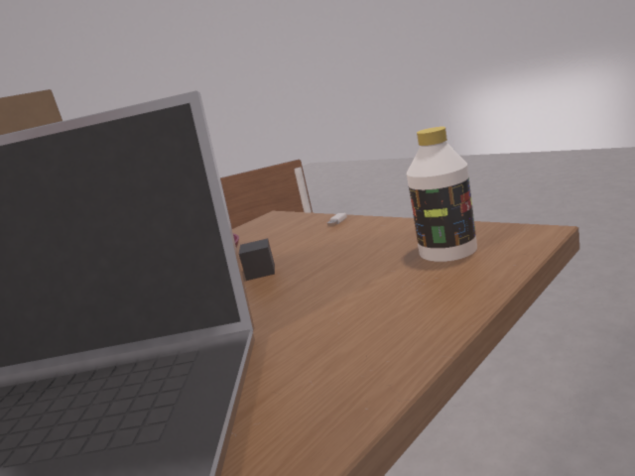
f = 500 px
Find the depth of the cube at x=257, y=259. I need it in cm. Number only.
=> 59.8
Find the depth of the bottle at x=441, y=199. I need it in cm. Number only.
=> 51.2
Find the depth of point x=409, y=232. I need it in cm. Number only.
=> 64.3
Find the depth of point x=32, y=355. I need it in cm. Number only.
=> 46.9
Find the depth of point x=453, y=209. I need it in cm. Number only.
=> 51.5
